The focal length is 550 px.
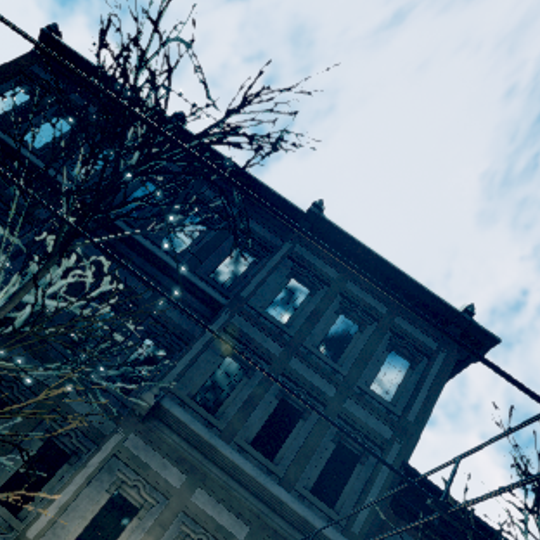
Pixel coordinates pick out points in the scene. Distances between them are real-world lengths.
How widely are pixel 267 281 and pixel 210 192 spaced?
3326 millimetres

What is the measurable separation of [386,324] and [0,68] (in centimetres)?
1350

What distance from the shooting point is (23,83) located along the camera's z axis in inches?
650

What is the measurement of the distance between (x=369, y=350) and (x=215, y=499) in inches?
208

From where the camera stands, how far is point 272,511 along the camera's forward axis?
1131 centimetres

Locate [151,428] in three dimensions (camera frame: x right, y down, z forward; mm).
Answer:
(-2452, 3290, 11576)

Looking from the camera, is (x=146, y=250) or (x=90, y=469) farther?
(x=146, y=250)

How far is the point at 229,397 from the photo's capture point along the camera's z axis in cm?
1262

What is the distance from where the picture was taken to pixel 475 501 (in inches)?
123

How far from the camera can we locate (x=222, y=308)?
13629mm

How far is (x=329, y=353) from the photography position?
14.0m

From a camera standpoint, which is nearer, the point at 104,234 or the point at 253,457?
the point at 253,457

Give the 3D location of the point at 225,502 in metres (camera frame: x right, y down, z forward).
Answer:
(-0.88, 4.68, 11.25)

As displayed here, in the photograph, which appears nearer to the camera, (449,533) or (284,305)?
(449,533)

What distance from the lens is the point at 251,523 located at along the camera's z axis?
36.6 feet

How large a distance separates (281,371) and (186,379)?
223 cm

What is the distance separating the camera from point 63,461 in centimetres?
1129

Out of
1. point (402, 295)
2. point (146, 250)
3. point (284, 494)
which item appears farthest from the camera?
point (402, 295)

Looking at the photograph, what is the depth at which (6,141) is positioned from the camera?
48.3 ft

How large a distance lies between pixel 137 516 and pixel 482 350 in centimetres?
969

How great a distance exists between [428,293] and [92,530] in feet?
32.1

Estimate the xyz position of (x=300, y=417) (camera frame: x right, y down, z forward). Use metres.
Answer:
(0.70, 3.42, 12.83)

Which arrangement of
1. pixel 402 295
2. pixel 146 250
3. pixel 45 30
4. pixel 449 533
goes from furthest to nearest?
pixel 45 30, pixel 402 295, pixel 146 250, pixel 449 533
